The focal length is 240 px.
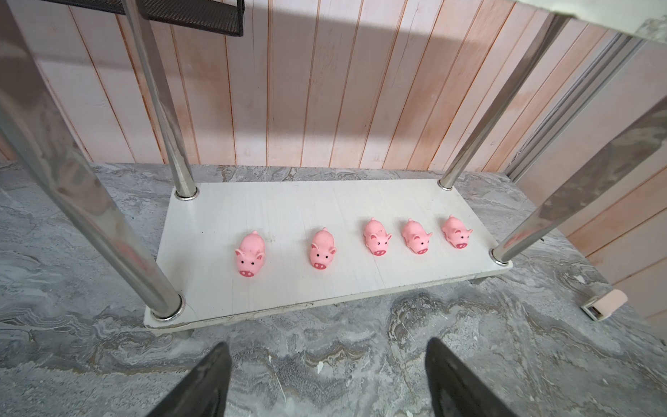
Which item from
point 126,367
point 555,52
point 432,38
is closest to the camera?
point 126,367

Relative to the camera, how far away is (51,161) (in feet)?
0.364

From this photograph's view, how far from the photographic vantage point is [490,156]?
656mm

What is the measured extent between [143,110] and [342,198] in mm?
370

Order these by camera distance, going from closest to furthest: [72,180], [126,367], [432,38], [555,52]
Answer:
[72,180]
[126,367]
[432,38]
[555,52]

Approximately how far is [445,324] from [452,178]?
9.50 inches

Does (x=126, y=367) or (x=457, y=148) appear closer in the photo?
(x=126, y=367)

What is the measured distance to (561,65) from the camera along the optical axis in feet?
1.740

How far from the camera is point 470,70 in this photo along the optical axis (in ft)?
1.644

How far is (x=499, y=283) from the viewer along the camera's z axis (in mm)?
431

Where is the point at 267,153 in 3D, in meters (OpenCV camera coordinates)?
(-0.142, -0.109, 0.515)

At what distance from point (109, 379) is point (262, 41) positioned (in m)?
0.458

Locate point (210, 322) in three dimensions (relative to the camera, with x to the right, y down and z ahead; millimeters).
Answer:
(-129, 112, 248)

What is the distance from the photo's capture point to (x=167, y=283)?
22.0 centimetres

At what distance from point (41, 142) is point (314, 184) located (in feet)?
1.022

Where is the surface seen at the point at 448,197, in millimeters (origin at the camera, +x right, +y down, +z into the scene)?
(212, -18, 454)

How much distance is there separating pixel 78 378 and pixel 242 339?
162 millimetres

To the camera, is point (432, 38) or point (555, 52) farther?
point (555, 52)

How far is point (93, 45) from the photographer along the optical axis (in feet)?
1.123

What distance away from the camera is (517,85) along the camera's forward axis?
13.54 inches

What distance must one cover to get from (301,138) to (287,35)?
17.3cm

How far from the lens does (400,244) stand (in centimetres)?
35.8
